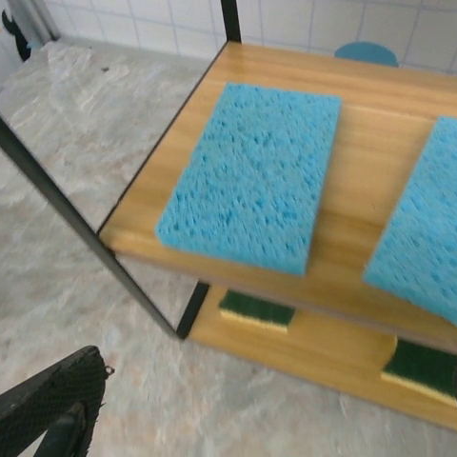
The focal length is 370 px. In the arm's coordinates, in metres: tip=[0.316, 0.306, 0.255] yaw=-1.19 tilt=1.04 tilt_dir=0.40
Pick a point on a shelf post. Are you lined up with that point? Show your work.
Shelf post: pixel (49, 185)
Going straight down, the gripper lands at: (291, 439)
Error right in the image ≈ -0.095 m
Error up in the image ≈ 0.076 m
Image right, in the arm's axes = (cos(yaw), sin(yaw)) = (cos(-1.19), sin(-1.19)) = (0.372, -0.928)
Image up, in the arm's axes = (-sin(yaw), cos(yaw)) = (0.928, 0.372)
Move = error right · image right + error up · image up = -0.095 · (0.372, -0.928) + 0.076 · (0.928, 0.372) = (0.035, 0.116) m
New position = tip + move = (0.316, 0.306) + (0.035, 0.116) = (0.351, 0.422) m
Length of the move = √(0.035² + 0.116²) = 0.121 m
Lined up (within 0.02 m)? 0.121 ≥ 0.02, so no
